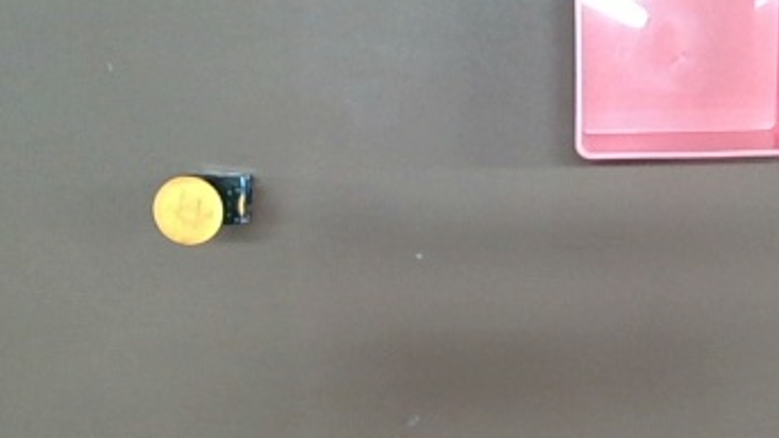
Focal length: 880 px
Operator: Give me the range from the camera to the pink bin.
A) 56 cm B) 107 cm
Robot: A)
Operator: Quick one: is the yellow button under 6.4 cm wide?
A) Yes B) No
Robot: A)
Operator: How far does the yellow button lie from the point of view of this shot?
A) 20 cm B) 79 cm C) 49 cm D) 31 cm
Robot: C)
